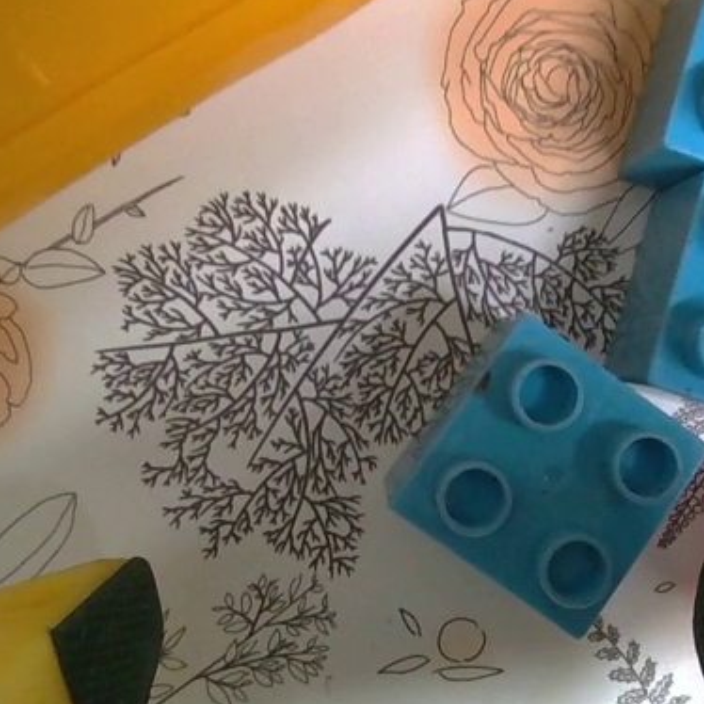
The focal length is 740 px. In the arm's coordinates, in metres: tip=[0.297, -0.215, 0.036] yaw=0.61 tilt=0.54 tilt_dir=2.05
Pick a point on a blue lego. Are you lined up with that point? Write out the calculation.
Blue lego: pixel (546, 471)
Spot straight below the gripper: (415, 554)
Offset right in the picture ~ 0.015 m
Offset up in the picture ~ 0.015 m
Picture right, in the arm's axes = (cos(yaw), sin(yaw)) = (cos(0.61), sin(0.61)) = (0.820, 0.573)
Picture up, in the arm's axes = (-sin(yaw), cos(yaw)) = (-0.573, 0.820)
Move = offset right * picture right + offset up * picture up = 0.015 * (0.820, 0.573) + 0.015 * (-0.573, 0.820) = (0.004, 0.021) m
New position = tip + move = (0.297, -0.215) + (0.004, 0.021) = (0.301, -0.194) m
Length of the move = sqrt(0.004**2 + 0.021**2) = 0.021 m
Lined up (within 0.02 m)? 0.021 >= 0.02, so no
